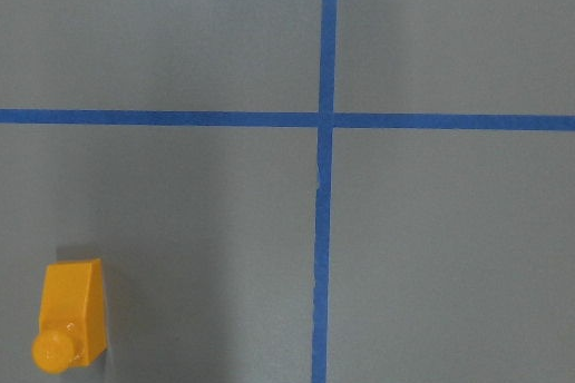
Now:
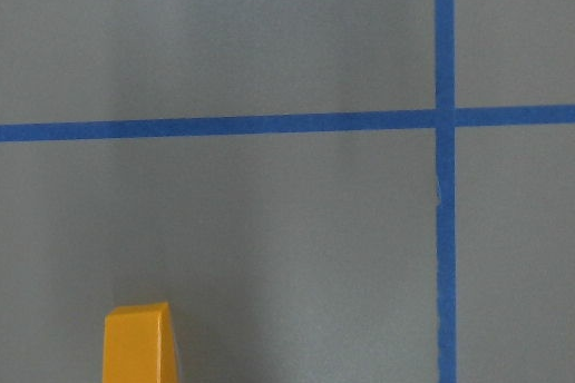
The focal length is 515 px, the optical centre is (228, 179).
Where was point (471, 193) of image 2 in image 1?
[344, 180]
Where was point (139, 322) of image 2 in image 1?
[74, 270]
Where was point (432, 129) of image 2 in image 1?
[315, 129]
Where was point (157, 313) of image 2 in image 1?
[89, 264]
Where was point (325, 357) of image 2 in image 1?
[225, 308]
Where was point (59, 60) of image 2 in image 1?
[24, 59]
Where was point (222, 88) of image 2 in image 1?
[152, 88]
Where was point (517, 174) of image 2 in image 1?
[381, 167]
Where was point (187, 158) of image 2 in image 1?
[122, 143]
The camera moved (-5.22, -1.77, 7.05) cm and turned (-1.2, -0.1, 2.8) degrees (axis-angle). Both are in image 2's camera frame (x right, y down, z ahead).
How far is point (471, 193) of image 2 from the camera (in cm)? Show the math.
Same point in image 1: (344, 180)
Lens distortion: small
Corrected for the turn = (344, 180) rotated by (1.2, 0.1, -2.8) degrees = (345, 164)
Disparity in x = 345 − 471 = -126 px
Pixels from centre = 345 − 228 = 117 px
Depth = (focal length × move right − pixels from centre × move ahead) / disparity = (515 × (-5.22) − 117 × 7.05) / (-126) = (-2688.3 − 824.85) / (-126) = -3513.15 / (-126) = 27.9 cm
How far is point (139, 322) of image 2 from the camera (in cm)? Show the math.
Same point in image 1: (74, 270)
Lens distortion: small
Corrected for the turn = (74, 270) rotated by (1.2, 0.1, -2.8) degrees = (80, 266)
Disparity in x = 80 − 139 = -59 px
Pixels from centre = 80 − 228 = -148 px
Depth = (focal length × move right − pixels from centre × move ahead) / disparity = (515 × (-5.22) − (-148) × 7.05) / (-59) = (-2688.3 − (-1043.4)) / (-59) = -1644.9 / (-59) = 27.9 cm
